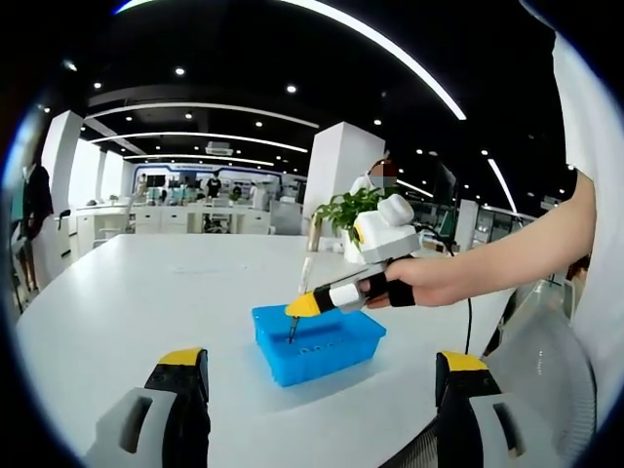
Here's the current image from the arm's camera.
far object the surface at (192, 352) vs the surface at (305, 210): surface at (305, 210)
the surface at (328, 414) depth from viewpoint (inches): 7
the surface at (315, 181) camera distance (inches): 134
